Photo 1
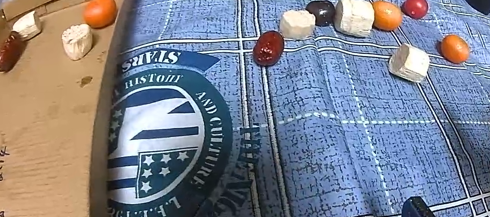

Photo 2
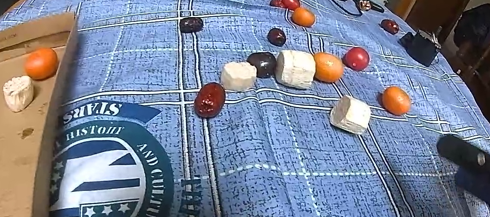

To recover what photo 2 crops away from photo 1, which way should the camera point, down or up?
Down.
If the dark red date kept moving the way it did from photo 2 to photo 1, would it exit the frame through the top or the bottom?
The top.
